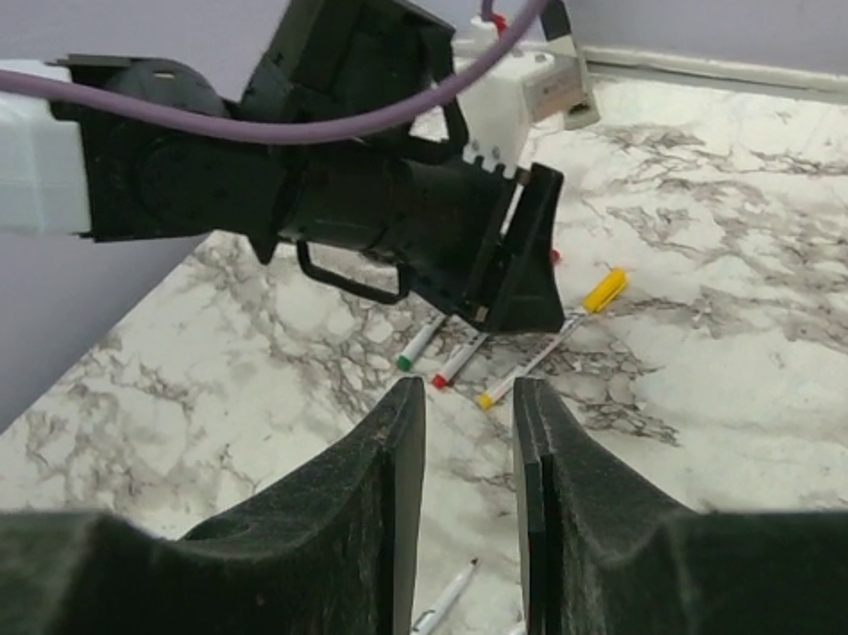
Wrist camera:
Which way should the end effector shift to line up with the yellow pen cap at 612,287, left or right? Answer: Hmm, right.
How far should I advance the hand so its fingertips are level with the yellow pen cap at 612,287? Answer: It's 24.8 centimetres.
